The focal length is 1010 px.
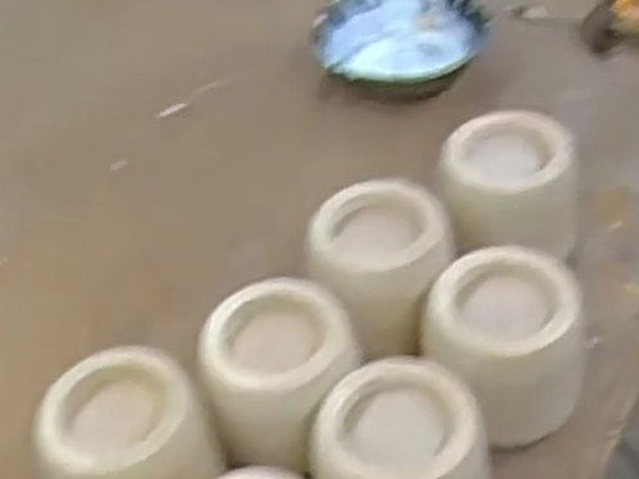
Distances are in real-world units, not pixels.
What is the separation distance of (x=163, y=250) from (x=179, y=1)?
0.406 meters

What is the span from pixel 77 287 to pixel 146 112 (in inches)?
9.98

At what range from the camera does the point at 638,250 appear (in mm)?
991

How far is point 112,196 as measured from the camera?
1127 millimetres

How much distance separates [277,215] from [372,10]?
30.3cm

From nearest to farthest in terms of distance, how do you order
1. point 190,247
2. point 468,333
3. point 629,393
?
1. point 468,333
2. point 629,393
3. point 190,247

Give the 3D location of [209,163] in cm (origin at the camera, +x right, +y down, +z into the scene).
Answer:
(-12.6, -8.7, 116.0)

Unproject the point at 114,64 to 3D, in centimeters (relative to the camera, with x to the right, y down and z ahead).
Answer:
(-25.1, -21.4, 124.8)

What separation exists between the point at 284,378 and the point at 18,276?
0.394m

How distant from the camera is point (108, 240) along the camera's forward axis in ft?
3.578

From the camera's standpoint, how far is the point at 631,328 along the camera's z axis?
0.909m

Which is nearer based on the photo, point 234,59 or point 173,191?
point 173,191

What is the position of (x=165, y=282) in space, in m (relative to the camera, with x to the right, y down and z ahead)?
(-0.161, 0.045, 1.059)

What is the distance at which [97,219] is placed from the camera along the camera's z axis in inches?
43.60

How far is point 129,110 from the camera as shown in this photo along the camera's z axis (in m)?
1.201

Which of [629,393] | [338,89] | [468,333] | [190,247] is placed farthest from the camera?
[338,89]

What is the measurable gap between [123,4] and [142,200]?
0.328m

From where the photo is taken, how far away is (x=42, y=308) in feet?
3.419

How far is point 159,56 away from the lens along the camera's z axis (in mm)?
1262

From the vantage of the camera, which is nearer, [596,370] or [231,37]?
[596,370]

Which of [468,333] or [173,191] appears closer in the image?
[468,333]

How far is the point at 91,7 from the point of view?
1317mm

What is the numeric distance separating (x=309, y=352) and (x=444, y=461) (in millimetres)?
146
